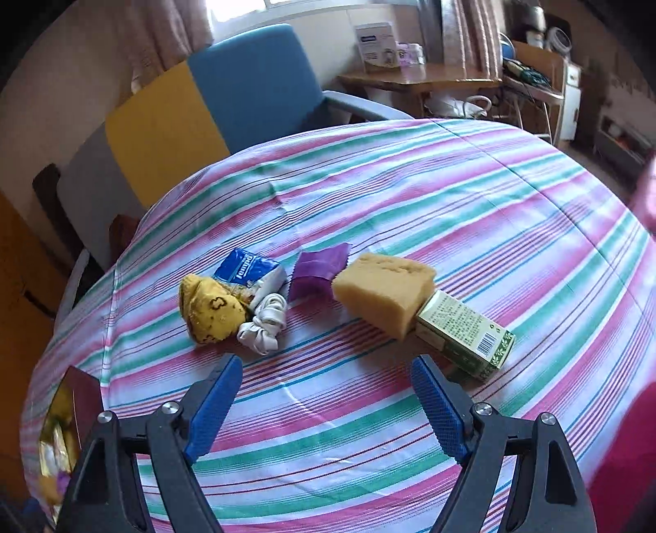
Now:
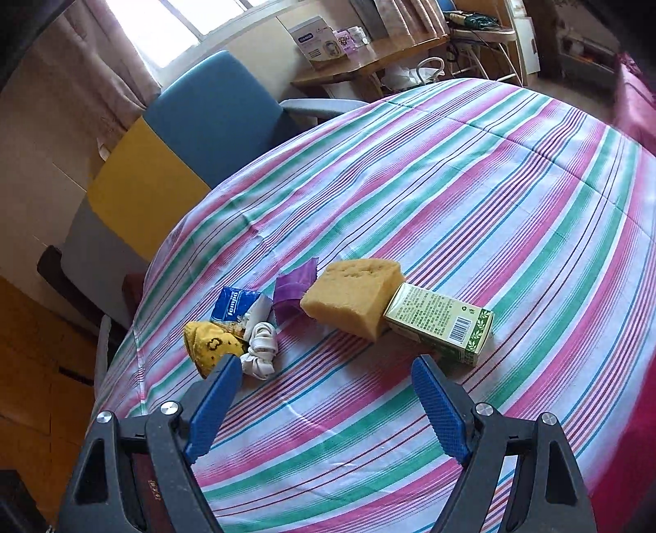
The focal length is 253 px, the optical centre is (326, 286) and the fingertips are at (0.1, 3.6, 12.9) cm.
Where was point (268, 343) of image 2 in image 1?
[278, 317]
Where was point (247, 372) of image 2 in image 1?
[245, 342]
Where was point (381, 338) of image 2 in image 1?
[406, 336]
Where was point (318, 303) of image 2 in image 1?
[355, 287]
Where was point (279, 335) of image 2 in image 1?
[289, 311]
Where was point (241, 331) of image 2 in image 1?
[249, 297]
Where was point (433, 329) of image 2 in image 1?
[463, 338]
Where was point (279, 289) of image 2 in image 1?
[304, 264]
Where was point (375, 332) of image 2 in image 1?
[404, 329]
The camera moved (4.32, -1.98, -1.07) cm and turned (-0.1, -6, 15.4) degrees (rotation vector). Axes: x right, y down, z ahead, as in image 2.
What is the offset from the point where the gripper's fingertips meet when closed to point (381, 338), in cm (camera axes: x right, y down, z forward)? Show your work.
Same point in image 1: (406, 336)
Lens distortion: small
Without the rotation = (406, 336) rotated by (0.1, 6, -15.4) degrees = (447, 310)
Shift in x = 447 - 381 = 66 px
Pixels from centre = 447 - 326 = 121 px
Depth = (focal length * move right - pixels from centre * move ahead) / shift = (253 * 4.32 - 121 * (-1.07)) / 66 = (1092.96 - (-129.47)) / 66 = 1222.43 / 66 = 18.5 cm
Right of the camera ~ 4.2 cm
Down from the camera ~ 3.9 cm
Offset = (right, down, depth) - fingertips = (4.2, 3.9, 18.5) - (0.1, 3.6, 12.9) = (4.1, 0.3, 5.6) cm
Would closing now pinch that exact spot? no
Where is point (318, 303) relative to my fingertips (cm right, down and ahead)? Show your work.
Same point in image 1: (355, 287)
Lens distortion: small
Without the rotation = (355, 287) rotated by (0.1, 6, -15.4) degrees = (381, 275)
Shift in x = 381 - 318 = 63 px
Pixels from centre = 381 - 326 = 55 px
Depth = (focal length * move right - pixels from centre * move ahead) / shift = (253 * 4.32 - 55 * (-1.07)) / 63 = (1092.96 - (-58.85)) / 63 = 1151.81 / 63 = 18.3 cm
Right of the camera = (x - centre x) * depth / focal length = (318 - 326) * 18.3 / 253 = -0.6 cm
Down from the camera = (y - centre y) * depth / focal length = (303 - 286) * 18.3 / 253 = 1.2 cm
Offset = (right, down, depth) - fingertips = (-0.6, 1.2, 18.3) - (0.1, 3.6, 12.9) = (-0.7, -2.4, 5.4) cm
Would closing now pinch that exact spot? no
